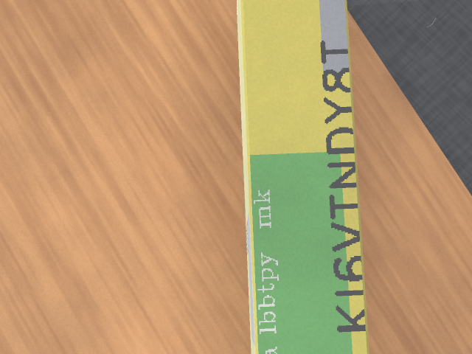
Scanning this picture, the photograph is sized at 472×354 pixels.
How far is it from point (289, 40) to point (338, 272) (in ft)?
0.25

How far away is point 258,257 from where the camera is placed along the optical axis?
0.774 ft

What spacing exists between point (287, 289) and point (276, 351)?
1.9 centimetres

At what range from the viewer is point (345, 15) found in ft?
0.81

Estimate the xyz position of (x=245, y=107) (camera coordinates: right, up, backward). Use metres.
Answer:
(0.003, 0.022, -0.243)

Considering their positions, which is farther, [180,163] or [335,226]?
[180,163]

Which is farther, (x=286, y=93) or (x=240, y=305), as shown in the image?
(x=240, y=305)

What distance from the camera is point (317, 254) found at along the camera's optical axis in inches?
9.29

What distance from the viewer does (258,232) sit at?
0.24m

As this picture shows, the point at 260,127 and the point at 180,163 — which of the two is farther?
the point at 180,163

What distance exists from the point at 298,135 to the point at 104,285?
0.13 meters

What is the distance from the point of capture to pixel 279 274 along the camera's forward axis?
0.23m

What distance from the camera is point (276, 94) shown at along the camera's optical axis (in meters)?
0.24

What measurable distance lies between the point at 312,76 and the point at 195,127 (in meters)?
0.10

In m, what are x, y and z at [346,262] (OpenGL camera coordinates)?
(0.034, -0.026, -0.236)

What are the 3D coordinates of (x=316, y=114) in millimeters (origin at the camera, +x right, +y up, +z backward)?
(26, 20, -242)

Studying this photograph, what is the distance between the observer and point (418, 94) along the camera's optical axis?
339 mm

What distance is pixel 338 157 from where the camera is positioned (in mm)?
240

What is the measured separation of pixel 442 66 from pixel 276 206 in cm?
14.3

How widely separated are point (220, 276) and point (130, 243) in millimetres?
41

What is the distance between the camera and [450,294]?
32.5 centimetres
